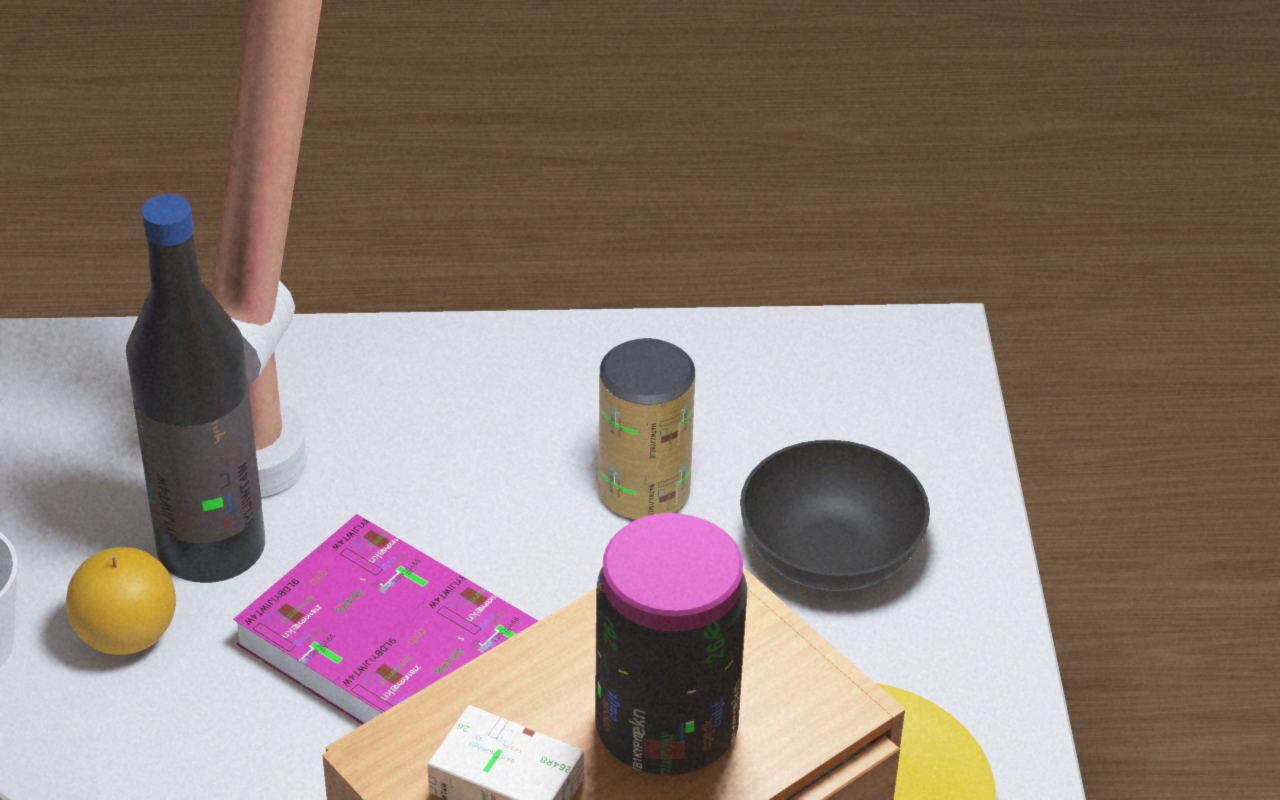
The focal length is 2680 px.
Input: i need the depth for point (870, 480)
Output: about 1.90 metres
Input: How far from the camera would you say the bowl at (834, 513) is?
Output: about 1.90 metres
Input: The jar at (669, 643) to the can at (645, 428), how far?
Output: about 0.53 metres
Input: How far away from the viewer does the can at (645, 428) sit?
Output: about 1.83 metres
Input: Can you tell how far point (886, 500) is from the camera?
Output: about 1.89 metres
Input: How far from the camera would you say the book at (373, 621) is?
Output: about 1.79 metres
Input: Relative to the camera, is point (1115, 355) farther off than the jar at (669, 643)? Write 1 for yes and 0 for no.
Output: 1
